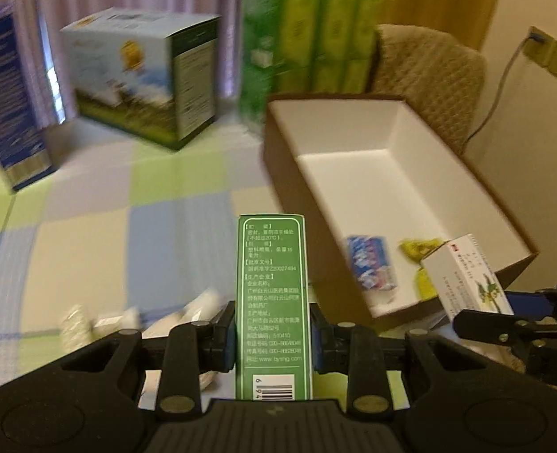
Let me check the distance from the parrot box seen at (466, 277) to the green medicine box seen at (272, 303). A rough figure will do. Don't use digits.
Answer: Thirteen centimetres
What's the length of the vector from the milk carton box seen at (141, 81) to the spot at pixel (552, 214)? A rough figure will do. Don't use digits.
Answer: Ninety-eight centimetres
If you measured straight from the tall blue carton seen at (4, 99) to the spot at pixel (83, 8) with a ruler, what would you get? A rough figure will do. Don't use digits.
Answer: One hundred four centimetres
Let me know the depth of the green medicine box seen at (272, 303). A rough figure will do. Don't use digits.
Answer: Thirteen centimetres
